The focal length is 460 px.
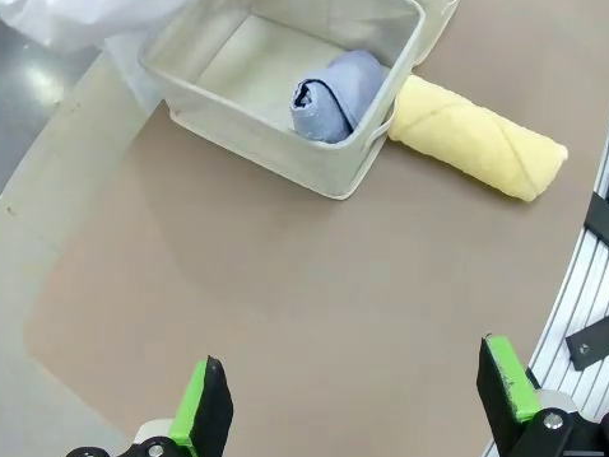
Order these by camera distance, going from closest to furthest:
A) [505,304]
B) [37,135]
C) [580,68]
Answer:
[505,304] → [580,68] → [37,135]

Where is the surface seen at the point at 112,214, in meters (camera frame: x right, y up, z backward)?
(-0.255, 0.019, -0.580)

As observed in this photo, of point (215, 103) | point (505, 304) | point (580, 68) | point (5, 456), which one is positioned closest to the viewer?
point (215, 103)

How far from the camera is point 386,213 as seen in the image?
555 millimetres

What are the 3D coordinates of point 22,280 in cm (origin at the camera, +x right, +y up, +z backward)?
(-102.8, -19.1, -146.1)

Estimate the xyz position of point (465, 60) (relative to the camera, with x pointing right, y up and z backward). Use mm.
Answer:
(233, 243, -610)

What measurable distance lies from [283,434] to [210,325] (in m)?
0.154

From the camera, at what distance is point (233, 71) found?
24.48 inches

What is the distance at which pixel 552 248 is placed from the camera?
52.9 centimetres

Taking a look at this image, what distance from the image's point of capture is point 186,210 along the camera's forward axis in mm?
574

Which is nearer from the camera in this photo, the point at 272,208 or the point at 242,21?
the point at 272,208

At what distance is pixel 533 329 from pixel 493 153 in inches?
8.54

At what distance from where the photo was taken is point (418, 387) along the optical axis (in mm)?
497

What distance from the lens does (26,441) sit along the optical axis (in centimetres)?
129.8

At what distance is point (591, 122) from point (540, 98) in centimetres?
8.7

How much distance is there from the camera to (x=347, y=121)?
46.9cm

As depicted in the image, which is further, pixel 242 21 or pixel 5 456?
pixel 5 456

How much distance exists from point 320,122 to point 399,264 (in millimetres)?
209

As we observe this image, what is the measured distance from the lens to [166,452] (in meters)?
0.094

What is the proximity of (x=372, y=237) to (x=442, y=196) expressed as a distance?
0.104m

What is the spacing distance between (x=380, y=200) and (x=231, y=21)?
0.341 metres

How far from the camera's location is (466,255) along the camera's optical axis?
53.5 cm

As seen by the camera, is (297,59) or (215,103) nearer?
(215,103)
